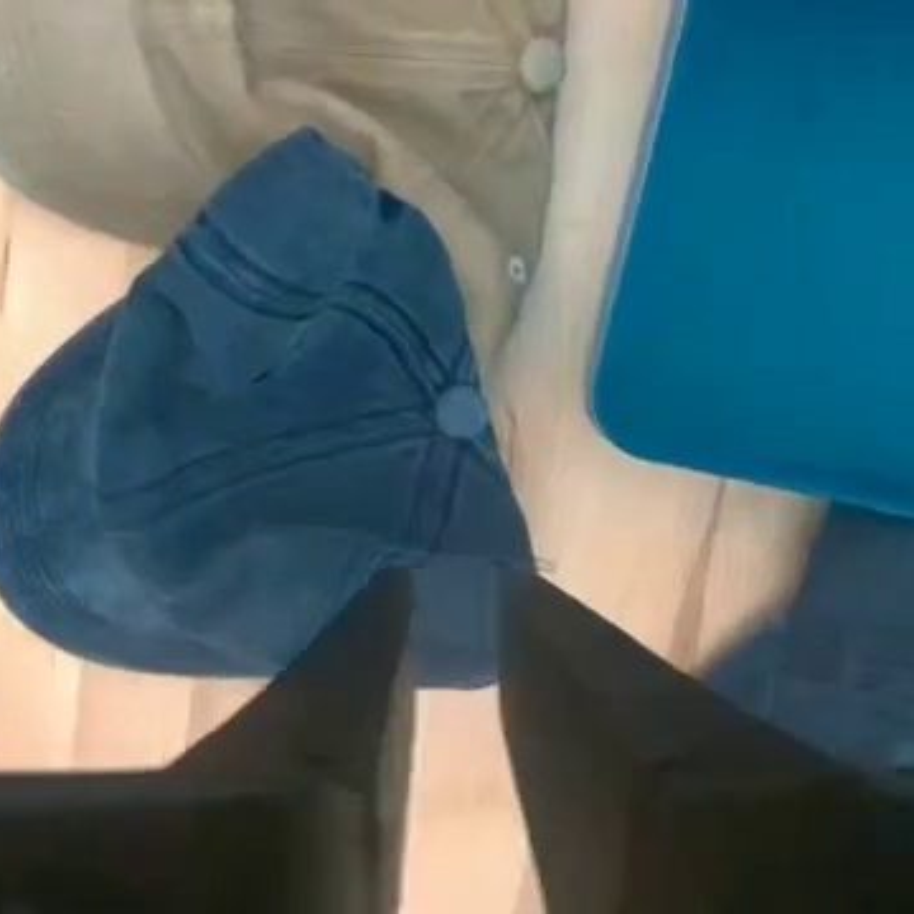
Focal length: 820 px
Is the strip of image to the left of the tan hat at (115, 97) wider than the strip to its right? no
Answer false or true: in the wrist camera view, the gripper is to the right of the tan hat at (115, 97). true
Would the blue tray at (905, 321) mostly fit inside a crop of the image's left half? no
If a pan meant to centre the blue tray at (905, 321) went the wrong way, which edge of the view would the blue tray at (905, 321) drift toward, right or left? right
